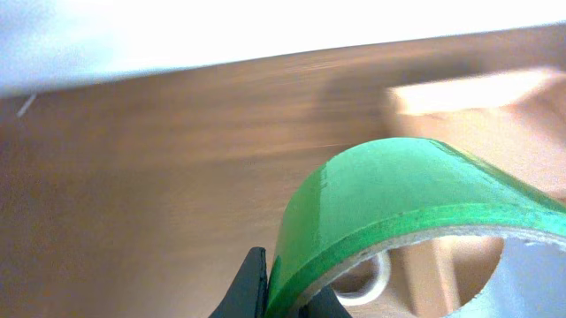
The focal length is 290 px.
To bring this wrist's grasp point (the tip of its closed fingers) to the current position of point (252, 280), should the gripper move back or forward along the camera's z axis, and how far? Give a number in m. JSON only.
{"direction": "back", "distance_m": 0.025}

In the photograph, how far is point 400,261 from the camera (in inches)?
14.65

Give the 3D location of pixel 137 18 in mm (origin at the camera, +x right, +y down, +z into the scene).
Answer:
(-169, -164, 329)

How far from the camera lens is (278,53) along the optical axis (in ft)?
1.403

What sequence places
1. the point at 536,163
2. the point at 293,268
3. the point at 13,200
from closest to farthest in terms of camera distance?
1. the point at 293,268
2. the point at 536,163
3. the point at 13,200

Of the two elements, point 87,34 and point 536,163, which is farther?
point 536,163

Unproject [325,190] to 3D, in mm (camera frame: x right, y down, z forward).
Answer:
(12, 9, 84)

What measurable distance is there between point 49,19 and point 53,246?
0.296 m

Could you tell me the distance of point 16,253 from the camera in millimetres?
400

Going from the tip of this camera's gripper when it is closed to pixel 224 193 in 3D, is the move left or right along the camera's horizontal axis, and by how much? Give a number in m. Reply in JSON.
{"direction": "left", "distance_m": 0.081}

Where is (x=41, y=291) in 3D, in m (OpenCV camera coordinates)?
(-0.331, 0.179, 0.389)

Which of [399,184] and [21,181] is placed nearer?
[399,184]

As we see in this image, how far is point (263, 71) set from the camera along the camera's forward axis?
0.429m

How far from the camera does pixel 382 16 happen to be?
0.370 m

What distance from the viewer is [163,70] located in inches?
17.22

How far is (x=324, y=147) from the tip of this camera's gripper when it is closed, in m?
0.318

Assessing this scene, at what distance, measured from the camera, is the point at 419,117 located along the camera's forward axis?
0.404 meters

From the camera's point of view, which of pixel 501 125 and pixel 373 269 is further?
pixel 501 125

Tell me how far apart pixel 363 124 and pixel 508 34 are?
0.847ft

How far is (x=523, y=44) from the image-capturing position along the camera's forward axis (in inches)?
16.31

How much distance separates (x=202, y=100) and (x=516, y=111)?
0.449 m

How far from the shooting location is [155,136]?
1.378 feet

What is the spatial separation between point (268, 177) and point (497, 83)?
0.323 metres

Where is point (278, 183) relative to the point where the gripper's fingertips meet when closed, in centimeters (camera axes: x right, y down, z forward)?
(-0.6, -0.1, 30.3)

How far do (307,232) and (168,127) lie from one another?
0.395 meters

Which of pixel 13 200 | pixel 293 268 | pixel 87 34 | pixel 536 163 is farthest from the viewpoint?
pixel 13 200

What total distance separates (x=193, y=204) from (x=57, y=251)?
7.96 inches
